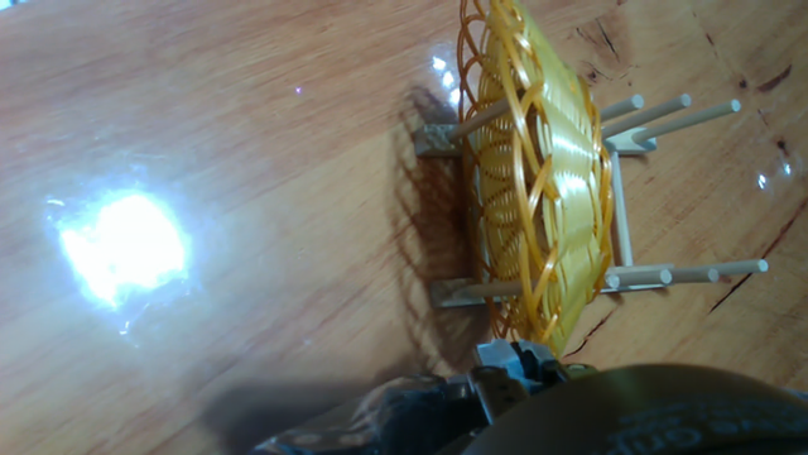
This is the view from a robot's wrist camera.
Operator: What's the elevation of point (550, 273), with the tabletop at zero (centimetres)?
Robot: 19.0 cm
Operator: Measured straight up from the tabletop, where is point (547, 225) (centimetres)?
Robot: 19.1 cm
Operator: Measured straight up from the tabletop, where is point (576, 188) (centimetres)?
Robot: 19.0 cm
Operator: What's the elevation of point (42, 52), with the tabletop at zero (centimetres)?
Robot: 0.0 cm
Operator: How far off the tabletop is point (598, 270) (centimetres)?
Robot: 16.7 cm
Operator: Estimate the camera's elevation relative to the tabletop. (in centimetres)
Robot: 37.7 cm
